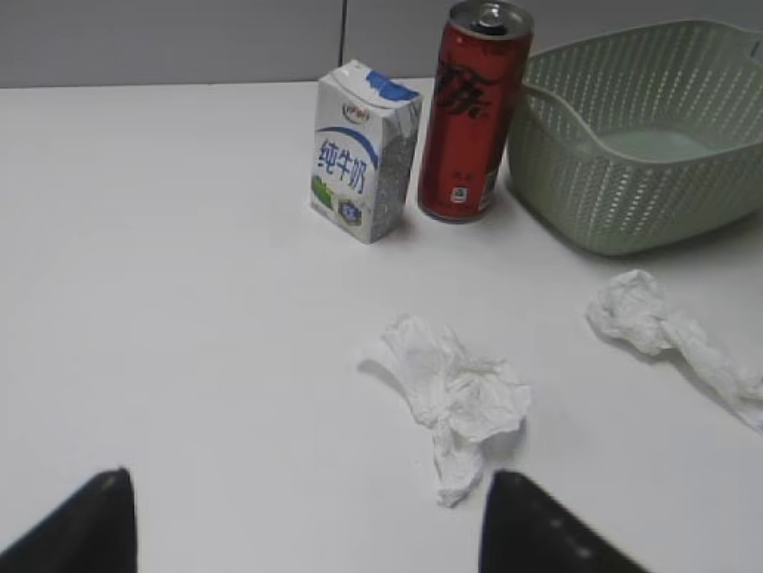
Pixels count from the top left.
### Which side of the crumpled wad at column 455, row 395 would I tap, left or right as seen in the image, to move it farther from the twisted wad at column 673, row 338?
right

### In image terms, which way, right or left, should the gripper shift to go from the twisted wad at column 673, row 338 over to the crumpled wad at column 455, row 395?
left

